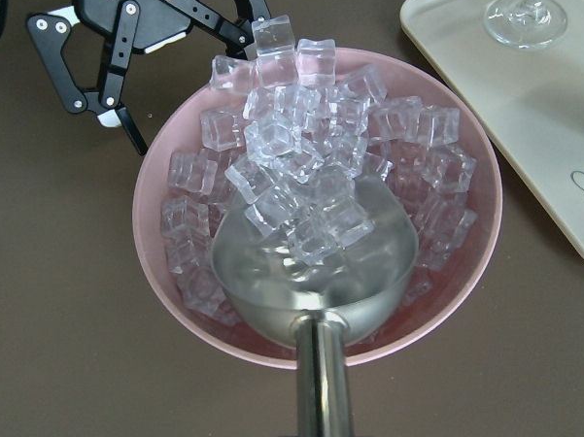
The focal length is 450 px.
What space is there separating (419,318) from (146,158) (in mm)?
181

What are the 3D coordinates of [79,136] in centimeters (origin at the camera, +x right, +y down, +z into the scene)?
(-19.3, -7.4, 40.5)

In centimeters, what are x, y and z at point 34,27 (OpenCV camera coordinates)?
(-14.6, -10.8, 25.2)

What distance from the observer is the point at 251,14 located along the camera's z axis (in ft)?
0.929

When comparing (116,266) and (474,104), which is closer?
(116,266)

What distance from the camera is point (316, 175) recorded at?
0.201 metres

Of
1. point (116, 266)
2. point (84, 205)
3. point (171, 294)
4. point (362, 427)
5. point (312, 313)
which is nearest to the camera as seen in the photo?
point (312, 313)

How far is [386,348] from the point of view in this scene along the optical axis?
0.210 meters

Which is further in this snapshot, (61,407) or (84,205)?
(84,205)

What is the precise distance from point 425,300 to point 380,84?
12.9cm

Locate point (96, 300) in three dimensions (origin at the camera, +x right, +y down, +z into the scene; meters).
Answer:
(-0.144, 0.061, 0.330)

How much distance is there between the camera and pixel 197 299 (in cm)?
24.8

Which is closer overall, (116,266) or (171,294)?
(171,294)

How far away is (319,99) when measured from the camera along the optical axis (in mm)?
259

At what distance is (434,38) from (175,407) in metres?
0.372

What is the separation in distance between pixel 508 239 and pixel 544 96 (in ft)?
0.446

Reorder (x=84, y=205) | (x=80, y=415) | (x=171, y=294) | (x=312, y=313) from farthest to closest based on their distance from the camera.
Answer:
(x=84, y=205) → (x=80, y=415) → (x=171, y=294) → (x=312, y=313)

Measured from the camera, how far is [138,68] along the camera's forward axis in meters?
0.435

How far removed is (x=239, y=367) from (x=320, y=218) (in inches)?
6.56

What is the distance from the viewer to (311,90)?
0.259 metres

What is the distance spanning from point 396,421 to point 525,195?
18.5 centimetres

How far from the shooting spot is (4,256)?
35.6 cm

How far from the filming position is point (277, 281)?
152 mm
